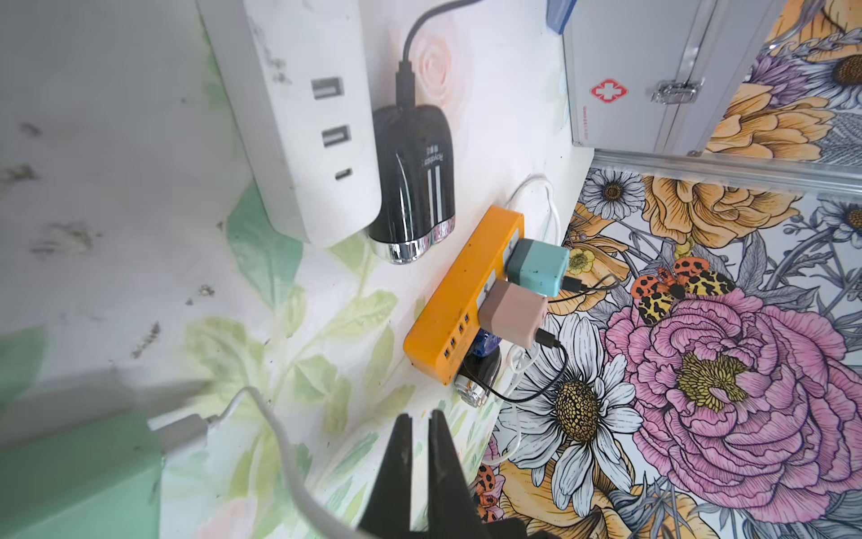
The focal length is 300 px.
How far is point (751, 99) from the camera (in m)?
0.473
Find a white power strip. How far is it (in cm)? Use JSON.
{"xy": [288, 49], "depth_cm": 8.7}
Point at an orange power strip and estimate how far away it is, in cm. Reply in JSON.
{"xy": [441, 335], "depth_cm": 22.9}
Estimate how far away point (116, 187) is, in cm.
8.4
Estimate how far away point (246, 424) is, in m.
0.140
